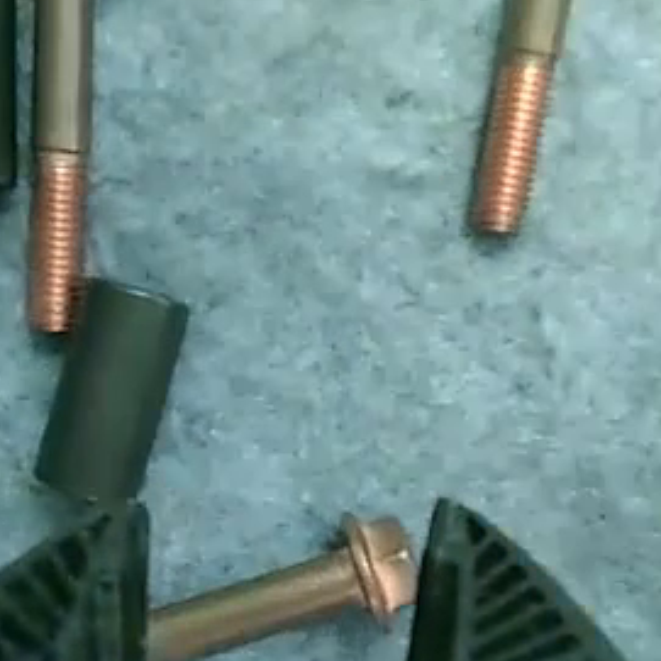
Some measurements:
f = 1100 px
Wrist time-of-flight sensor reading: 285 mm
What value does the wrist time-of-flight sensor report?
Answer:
285 mm
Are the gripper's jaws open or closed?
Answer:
They are open.
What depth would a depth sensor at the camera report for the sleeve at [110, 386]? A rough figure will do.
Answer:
about 0.17 m
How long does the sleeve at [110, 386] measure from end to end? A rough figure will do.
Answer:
about 0.03 m
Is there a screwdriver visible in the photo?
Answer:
No, there is not.
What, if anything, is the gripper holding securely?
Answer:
The gripper does not appear to be holding anything securely, although a flanged bolt lies between its jaws.
